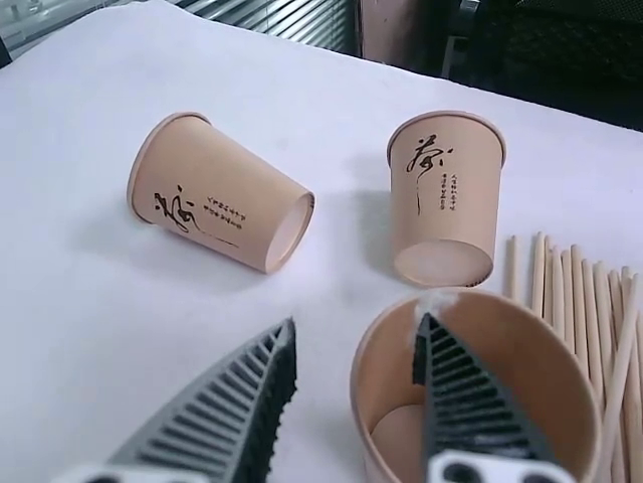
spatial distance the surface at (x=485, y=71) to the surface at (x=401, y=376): 734 mm
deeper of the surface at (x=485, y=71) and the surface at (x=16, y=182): the surface at (x=485, y=71)
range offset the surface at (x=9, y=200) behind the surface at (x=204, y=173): 67 mm
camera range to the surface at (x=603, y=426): 214 mm
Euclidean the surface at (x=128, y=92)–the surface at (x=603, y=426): 416 mm
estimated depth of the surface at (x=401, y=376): 196 mm
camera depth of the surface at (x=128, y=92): 399 mm
